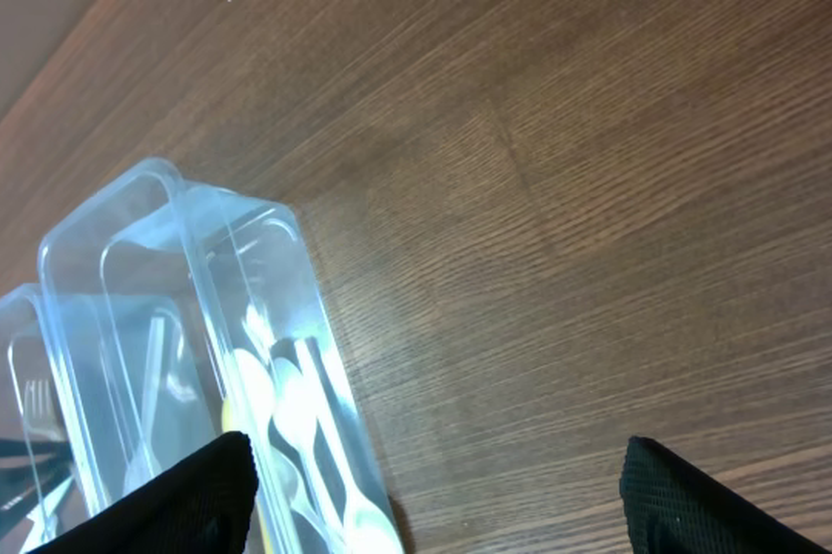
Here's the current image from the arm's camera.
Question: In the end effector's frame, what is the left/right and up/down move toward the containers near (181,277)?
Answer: 7.7 inches left, 3.4 inches down.

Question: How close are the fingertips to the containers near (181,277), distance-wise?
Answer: 13.5 inches.

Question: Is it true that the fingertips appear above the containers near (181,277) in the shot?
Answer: No.

